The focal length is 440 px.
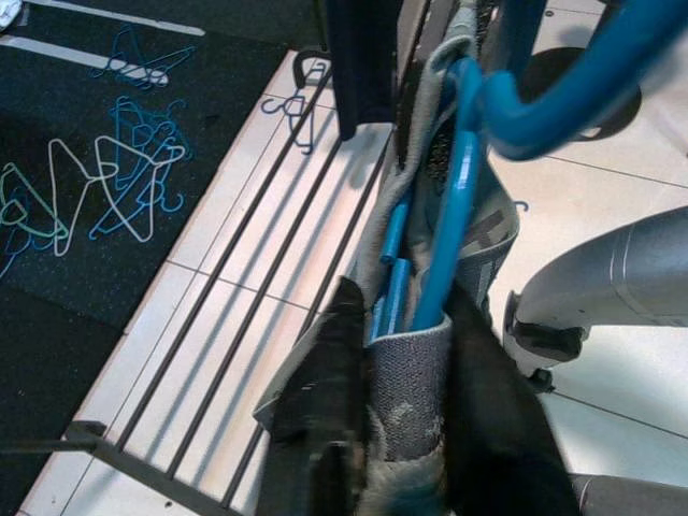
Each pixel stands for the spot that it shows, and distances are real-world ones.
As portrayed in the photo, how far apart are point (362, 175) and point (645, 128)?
728 millimetres

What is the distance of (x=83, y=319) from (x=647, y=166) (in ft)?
4.46

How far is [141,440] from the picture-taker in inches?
33.09

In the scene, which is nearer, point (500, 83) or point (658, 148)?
point (500, 83)

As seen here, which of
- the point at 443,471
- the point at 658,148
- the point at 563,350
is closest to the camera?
the point at 443,471

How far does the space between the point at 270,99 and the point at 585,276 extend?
102.2 centimetres

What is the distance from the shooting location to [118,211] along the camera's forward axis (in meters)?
1.06

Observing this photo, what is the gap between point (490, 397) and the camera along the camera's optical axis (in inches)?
2.39

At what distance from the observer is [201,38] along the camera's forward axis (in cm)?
131.9

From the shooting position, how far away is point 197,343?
925 mm

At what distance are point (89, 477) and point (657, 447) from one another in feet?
3.38

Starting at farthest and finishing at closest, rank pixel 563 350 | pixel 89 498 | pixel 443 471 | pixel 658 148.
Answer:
pixel 658 148 > pixel 89 498 > pixel 563 350 > pixel 443 471

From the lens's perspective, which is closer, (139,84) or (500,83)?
(500,83)

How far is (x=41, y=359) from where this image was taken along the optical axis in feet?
3.01

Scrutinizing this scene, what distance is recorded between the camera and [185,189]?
1078mm

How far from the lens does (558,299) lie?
0.46m

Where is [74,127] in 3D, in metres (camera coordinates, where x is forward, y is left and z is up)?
(1.180, 0.745, 0.358)

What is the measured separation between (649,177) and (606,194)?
108mm

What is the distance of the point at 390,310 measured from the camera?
79 millimetres

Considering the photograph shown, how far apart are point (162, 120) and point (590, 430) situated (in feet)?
4.03

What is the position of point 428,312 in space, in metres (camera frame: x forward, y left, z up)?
(0.072, -0.013, -0.009)

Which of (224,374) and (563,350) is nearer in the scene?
(563,350)

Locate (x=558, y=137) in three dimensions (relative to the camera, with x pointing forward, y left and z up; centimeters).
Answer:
(6.4, -3.1, 1.8)
